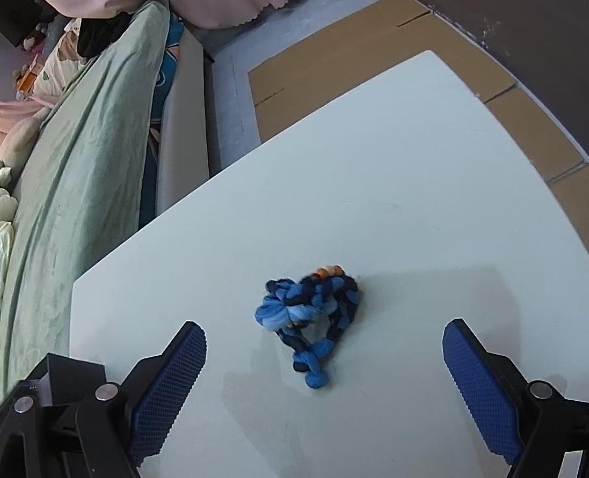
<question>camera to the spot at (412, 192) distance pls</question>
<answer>16.3 centimeters</answer>
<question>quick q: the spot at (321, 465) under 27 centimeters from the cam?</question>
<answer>Yes</answer>
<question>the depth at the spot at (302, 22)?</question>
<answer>115.5 centimeters</answer>
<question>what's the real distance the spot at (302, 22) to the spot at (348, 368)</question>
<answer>138.8 centimeters</answer>
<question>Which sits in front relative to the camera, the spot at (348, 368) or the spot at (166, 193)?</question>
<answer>The spot at (348, 368)</answer>
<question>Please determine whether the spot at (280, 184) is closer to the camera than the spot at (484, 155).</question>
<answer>No</answer>
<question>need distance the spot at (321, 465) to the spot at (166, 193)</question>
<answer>60.7 centimeters</answer>
